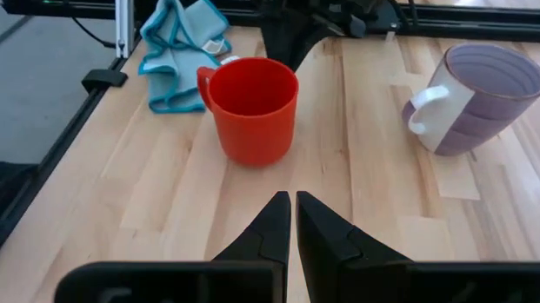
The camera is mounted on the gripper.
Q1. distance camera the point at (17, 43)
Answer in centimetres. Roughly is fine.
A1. 188 cm

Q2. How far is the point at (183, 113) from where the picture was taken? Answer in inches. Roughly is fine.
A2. 15 in

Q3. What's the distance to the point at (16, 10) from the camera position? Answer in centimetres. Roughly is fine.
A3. 52 cm

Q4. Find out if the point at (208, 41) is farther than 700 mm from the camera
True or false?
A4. false

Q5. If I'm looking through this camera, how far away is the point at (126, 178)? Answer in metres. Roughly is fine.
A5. 0.31 m

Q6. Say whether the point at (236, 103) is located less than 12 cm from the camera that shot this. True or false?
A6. false

